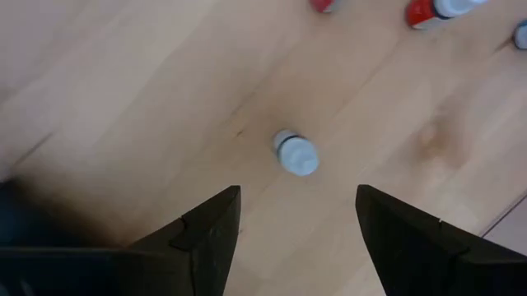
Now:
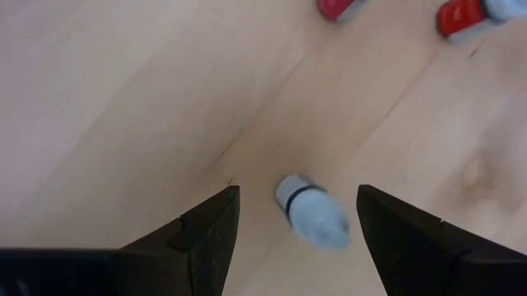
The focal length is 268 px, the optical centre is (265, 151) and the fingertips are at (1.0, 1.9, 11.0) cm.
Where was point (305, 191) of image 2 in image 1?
[293, 139]
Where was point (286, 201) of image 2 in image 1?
[278, 145]
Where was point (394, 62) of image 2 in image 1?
[368, 45]
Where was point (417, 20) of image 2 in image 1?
[389, 12]
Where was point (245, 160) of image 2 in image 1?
[250, 118]
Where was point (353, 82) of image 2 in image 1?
[336, 61]
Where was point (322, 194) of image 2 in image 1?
[305, 141]
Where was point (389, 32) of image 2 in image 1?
[365, 22]
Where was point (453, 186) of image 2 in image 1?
[411, 145]
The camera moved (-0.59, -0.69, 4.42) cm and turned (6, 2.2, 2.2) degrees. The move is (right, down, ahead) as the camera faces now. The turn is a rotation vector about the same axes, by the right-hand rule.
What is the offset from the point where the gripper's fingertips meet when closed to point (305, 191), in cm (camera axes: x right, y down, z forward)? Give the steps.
Same point in image 1: (293, 139)
Lens distortion: small
Without the rotation = (293, 139) rotated by (-6, -2.2, -2.2) degrees = (283, 166)
Parallax in y = 166 - 191 = -25 px
Pixels from centre = 166 - 151 = 15 px
Depth = (focal length * move down - pixels from centre * move ahead) / parallax = (268 * (-0.69) - 15 * 4.42) / (-25) = (-184.92 - 66.3) / (-25) = -251.22 / (-25) = 10.0 cm
Right of the camera = (x - centre x) * depth / focal length = (305 - 265) * 10.0 / 268 = 1.5 cm
Down from the camera = (y - centre y) * depth / focal length = (191 - 151) * 10.0 / 268 = 1.5 cm
Offset = (right, down, depth) - fingertips = (1.5, 1.5, 10.0) - (1.0, 1.9, 11.0) = (0.5, -0.4, -1.0) cm
Between the fingers? yes
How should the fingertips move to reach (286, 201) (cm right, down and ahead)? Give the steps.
Same point in image 1: (278, 145)
Lens distortion: small
Without the rotation = (278, 145) rotated by (-6, -2.2, -2.2) degrees = (268, 173)
Parallax in y = 173 - 201 = -28 px
Pixels from centre = 173 - 151 = 22 px
Depth = (focal length * move down - pixels from centre * move ahead) / parallax = (268 * (-0.69) - 22 * 4.42) / (-28) = (-184.92 - 97.24) / (-28) = -282.16 / (-28) = 10.1 cm
Right of the camera = (x - centre x) * depth / focal length = (286 - 265) * 10.1 / 268 = 0.8 cm
Down from the camera = (y - centre y) * depth / focal length = (201 - 151) * 10.1 / 268 = 1.9 cm
Offset = (right, down, depth) - fingertips = (0.8, 1.9, 10.1) - (1.0, 1.9, 11.0) = (-0.2, 0.0, -0.9) cm
Between the fingers? yes
